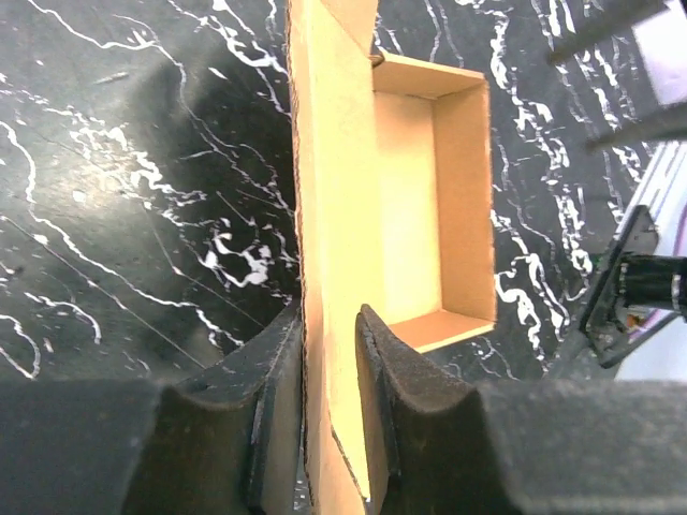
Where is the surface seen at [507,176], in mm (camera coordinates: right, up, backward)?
(158, 77, -386)

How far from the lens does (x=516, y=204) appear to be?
1.298 feet

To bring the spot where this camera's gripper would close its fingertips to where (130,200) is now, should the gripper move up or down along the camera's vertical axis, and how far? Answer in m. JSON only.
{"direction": "up", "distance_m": 0.051}

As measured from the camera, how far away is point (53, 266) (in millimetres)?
203

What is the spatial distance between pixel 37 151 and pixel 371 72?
0.609ft

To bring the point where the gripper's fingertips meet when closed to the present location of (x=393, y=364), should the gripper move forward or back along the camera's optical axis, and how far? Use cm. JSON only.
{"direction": "back", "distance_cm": 6.0}

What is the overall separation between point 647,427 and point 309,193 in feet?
0.367

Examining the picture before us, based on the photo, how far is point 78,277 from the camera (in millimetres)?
209

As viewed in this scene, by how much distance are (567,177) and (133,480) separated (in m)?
0.495

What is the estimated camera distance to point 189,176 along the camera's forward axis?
0.236m

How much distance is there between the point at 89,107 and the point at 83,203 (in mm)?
48

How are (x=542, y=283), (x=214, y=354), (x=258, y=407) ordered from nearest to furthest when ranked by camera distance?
(x=258, y=407)
(x=214, y=354)
(x=542, y=283)

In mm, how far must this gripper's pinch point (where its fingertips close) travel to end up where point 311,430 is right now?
40

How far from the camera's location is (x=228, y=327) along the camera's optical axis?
0.827 feet

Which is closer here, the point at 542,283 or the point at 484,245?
the point at 484,245

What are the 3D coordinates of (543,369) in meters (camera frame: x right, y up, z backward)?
(0.217, -0.114, -0.435)

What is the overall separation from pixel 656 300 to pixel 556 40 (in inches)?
11.97

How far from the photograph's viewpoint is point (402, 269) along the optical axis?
0.315m

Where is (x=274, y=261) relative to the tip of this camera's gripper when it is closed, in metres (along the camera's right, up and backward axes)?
(-0.037, 0.018, -0.117)

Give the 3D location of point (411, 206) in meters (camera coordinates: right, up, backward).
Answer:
(0.057, 0.041, -0.318)

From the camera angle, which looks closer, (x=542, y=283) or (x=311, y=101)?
(x=311, y=101)

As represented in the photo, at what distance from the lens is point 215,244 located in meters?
0.246

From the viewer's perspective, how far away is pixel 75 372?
21.0cm

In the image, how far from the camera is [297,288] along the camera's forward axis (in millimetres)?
276

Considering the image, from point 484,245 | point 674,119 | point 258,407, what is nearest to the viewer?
point 258,407

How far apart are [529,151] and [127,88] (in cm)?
34.9

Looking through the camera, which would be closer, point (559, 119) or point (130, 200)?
point (130, 200)
